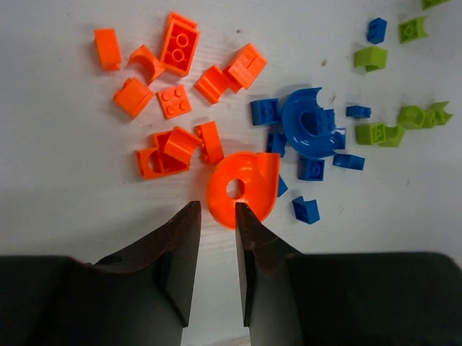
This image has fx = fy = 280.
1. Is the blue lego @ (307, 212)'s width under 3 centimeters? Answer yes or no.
Yes
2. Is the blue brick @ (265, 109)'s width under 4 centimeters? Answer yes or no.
Yes
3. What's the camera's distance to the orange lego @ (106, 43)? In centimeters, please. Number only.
13.2
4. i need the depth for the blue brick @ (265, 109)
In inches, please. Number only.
7.1
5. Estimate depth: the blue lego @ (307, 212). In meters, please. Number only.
0.197
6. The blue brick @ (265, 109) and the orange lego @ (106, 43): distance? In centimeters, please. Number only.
9.6
